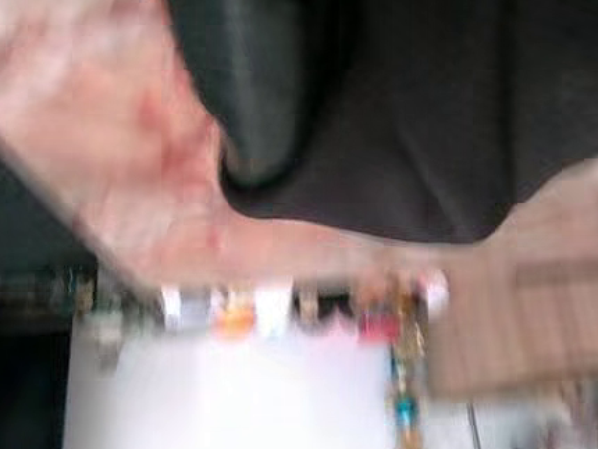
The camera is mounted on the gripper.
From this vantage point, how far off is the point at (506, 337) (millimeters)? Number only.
858
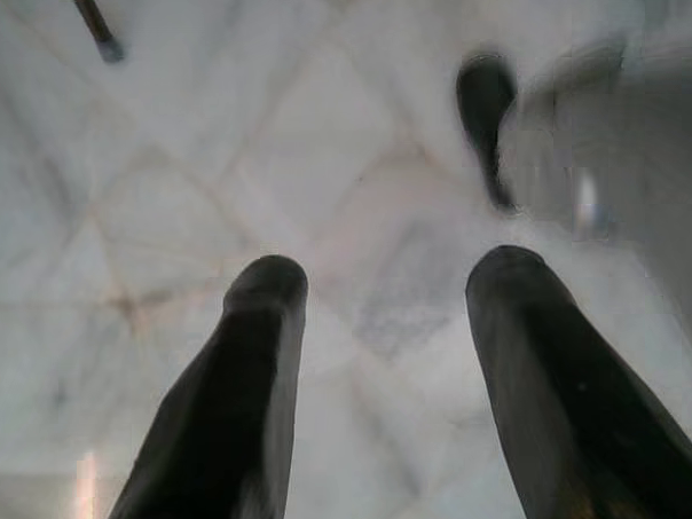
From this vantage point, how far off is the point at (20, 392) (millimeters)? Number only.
732
